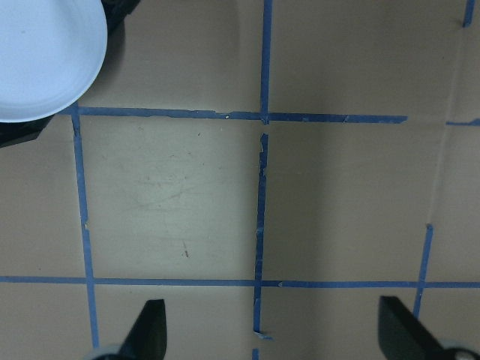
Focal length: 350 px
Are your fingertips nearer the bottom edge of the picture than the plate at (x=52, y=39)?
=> Yes.
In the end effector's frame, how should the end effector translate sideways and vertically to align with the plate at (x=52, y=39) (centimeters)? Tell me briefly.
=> The gripper should go 23.5cm to the left and 19.4cm up.
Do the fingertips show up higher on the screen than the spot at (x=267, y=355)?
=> Yes.
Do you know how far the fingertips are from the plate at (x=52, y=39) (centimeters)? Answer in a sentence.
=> The straight-line distance between the gripper tips and the plate is 40.4cm.
